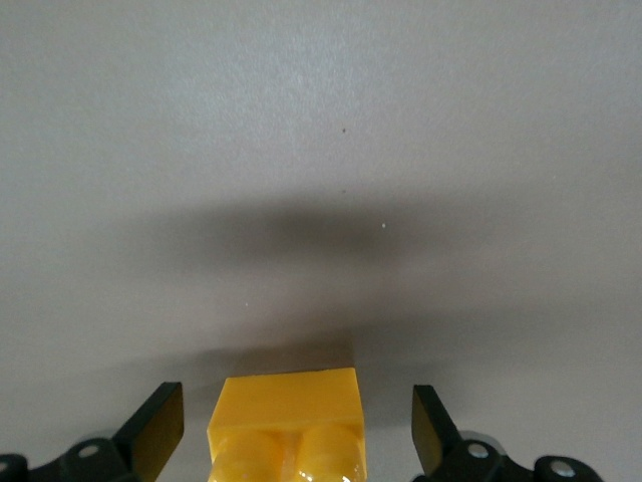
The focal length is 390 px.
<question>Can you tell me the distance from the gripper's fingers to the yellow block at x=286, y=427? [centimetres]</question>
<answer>1.7</answer>
